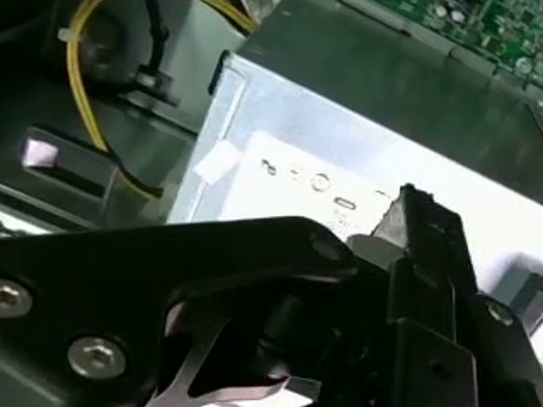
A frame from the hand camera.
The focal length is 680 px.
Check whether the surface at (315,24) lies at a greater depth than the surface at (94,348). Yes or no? Yes.
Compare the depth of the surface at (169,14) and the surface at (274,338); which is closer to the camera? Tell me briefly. Pretty sure it's the surface at (274,338).
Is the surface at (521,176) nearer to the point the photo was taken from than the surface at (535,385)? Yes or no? No.
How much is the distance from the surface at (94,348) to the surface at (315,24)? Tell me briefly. Around 8.9 inches, point to point.
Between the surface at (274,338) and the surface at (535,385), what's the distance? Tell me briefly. Approximately 1.7 inches.
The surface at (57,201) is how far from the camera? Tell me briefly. It's about 9.6 inches away.
